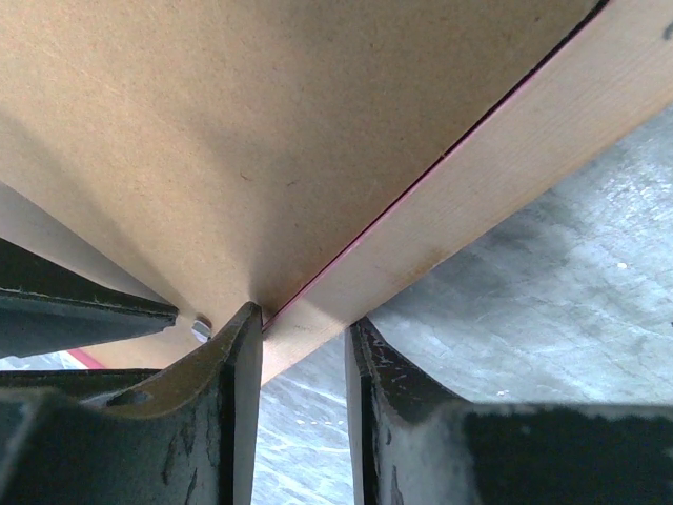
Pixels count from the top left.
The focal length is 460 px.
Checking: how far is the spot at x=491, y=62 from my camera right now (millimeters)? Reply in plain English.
It's roughly 76 millimetres from the lens.
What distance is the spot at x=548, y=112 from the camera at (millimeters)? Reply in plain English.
Roughly 77 millimetres.
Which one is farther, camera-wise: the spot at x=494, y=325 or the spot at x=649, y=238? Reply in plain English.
The spot at x=494, y=325 is more distant.
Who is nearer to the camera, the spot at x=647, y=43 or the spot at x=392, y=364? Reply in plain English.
The spot at x=647, y=43.
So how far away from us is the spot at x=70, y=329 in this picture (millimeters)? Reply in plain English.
I'd say 168 millimetres.
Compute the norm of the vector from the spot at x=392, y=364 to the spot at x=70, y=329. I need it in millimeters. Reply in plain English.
133 millimetres
